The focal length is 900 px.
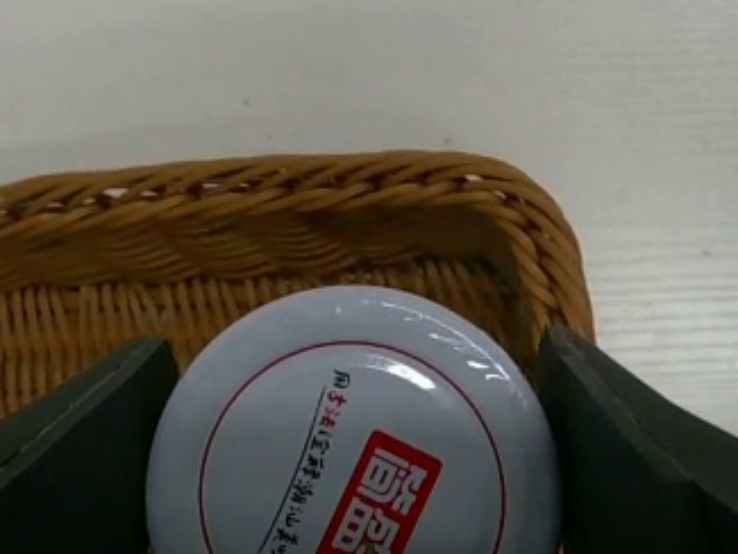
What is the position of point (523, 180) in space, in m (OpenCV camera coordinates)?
(0.042, -0.026, 0.240)

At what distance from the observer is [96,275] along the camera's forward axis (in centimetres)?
30.3

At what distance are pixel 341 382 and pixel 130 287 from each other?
19.7cm

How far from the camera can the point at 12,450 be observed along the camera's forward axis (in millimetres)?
95

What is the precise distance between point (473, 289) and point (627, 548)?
0.192 meters

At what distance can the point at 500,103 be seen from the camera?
30.9 cm

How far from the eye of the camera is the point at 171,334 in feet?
1.006

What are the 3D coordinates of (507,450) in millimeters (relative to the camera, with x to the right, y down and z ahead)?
(20, 25, 128)

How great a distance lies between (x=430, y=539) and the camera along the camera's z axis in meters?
0.128

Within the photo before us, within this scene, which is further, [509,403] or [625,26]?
[625,26]

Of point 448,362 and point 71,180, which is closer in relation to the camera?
point 448,362

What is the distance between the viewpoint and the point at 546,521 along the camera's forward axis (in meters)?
0.127

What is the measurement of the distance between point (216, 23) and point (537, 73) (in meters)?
0.122

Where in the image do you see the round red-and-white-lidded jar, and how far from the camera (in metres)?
(355, 498), 0.129 metres

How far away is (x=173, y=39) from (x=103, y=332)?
0.372ft

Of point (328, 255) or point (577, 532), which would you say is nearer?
point (577, 532)

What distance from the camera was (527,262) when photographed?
23.5 centimetres

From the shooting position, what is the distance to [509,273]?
266mm
